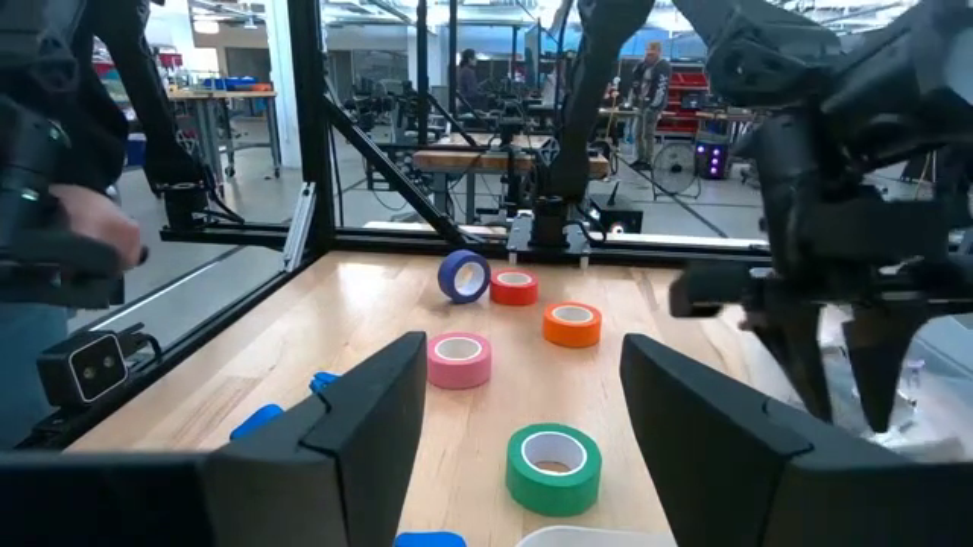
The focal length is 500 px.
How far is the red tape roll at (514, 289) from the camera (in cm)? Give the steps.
Physical size ~ 5.7 cm
Edges: (491, 287), (538, 287)
Apparent size = 538 - 491 = 47 px
Distance from the camera = focal length * physical size / apparent size = 500 * 5.7 / 47 = 60.6 cm
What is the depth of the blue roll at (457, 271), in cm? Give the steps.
Physical size ~ 5.9 cm
Edges: (444, 261), (483, 291)
Apparent size = sqrt((483 - 444)**2 + (291 - 261)**2) = 49 px
Distance from the camera = focal length * physical size / apparent size = 500 * 5.9 / 49 = 60.2 cm
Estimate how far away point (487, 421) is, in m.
0.390
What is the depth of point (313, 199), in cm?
76.0
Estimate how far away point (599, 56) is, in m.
0.583
